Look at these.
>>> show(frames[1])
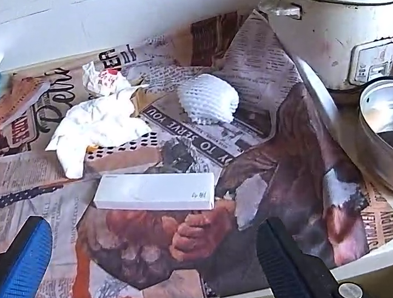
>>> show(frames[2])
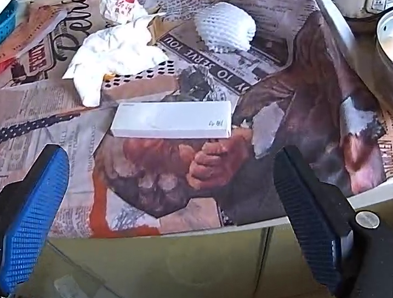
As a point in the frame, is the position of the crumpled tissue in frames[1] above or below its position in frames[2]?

below

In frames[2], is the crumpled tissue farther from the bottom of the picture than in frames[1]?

yes

